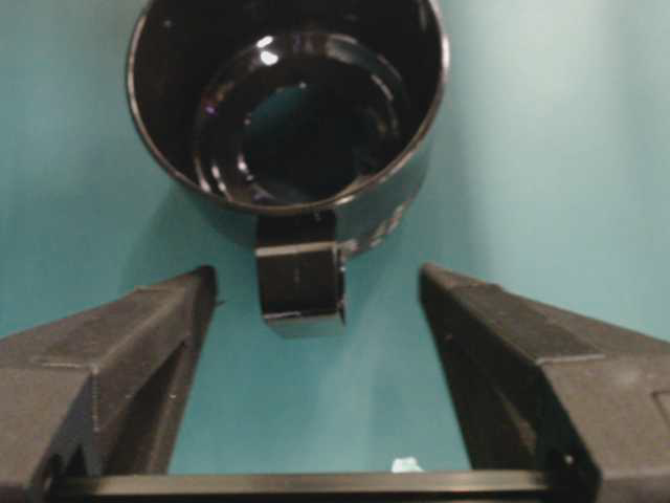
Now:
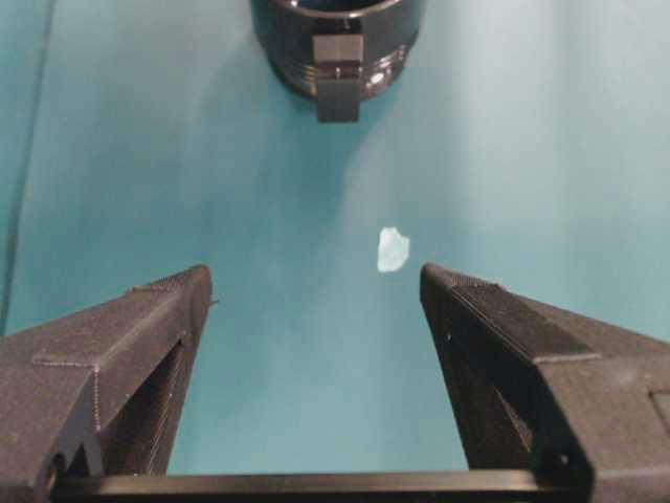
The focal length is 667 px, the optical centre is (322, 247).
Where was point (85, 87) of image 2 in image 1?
out of view
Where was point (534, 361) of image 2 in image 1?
on the gripper
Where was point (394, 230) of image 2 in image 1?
[411, 453]
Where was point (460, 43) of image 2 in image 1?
[483, 151]
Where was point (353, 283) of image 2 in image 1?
out of view
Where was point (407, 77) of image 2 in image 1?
[412, 210]
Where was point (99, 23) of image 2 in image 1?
out of view
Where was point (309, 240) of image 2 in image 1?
hidden
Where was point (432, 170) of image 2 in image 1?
hidden
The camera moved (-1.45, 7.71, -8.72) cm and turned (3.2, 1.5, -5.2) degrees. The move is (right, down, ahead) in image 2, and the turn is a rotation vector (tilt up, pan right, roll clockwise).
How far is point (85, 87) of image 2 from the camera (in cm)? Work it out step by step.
Same point in image 1: out of view, so can't triangulate
Depth by eye ≈ 29.4 cm
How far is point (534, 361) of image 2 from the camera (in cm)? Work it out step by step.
Same point in image 1: it moves with the camera, so can't triangulate
Depth by eye ≈ 8.8 cm
